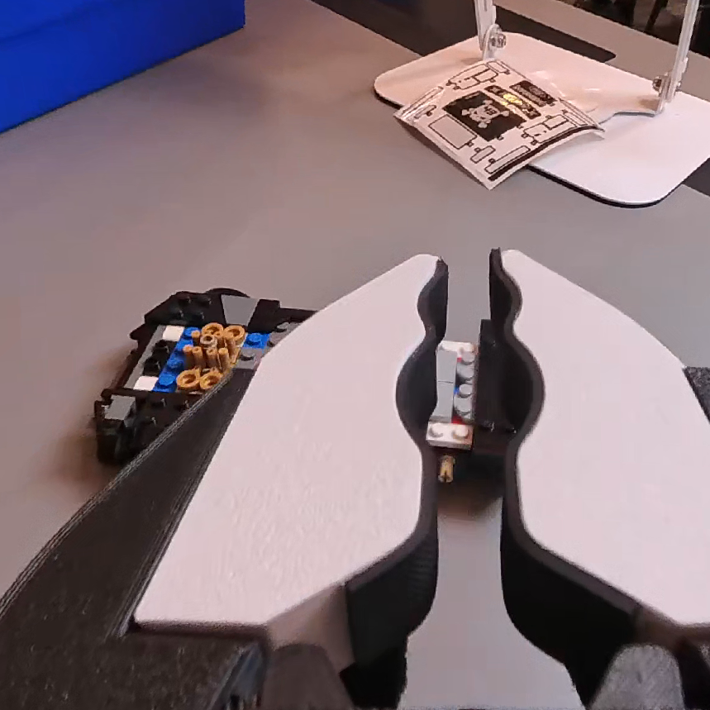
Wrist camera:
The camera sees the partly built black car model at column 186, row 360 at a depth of 25 centimeters.
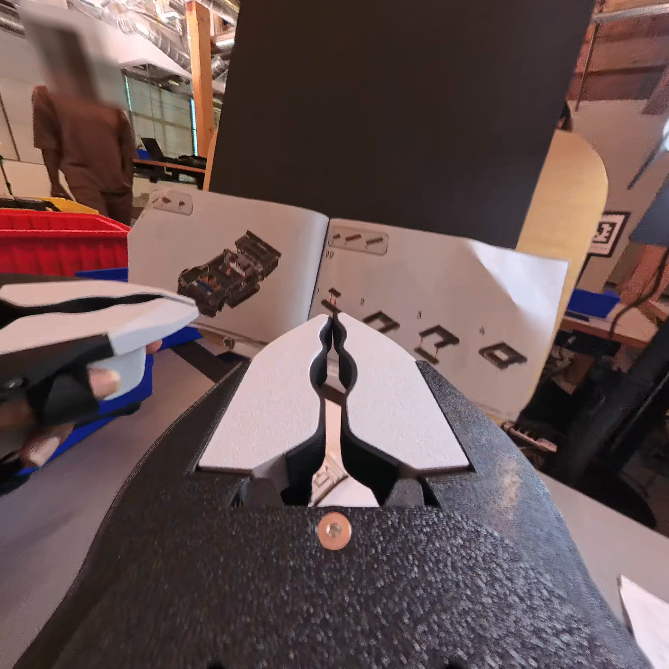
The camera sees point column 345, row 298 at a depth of 24 centimeters.
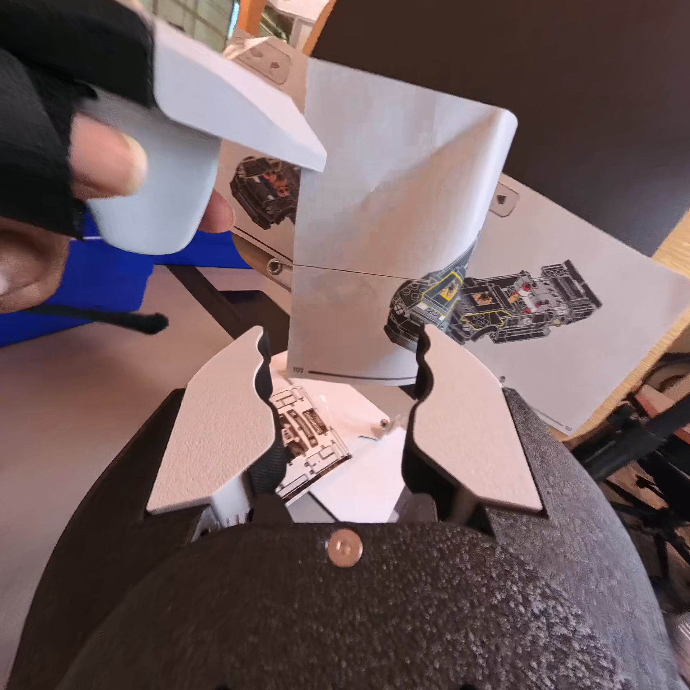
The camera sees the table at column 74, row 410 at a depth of 23 centimeters.
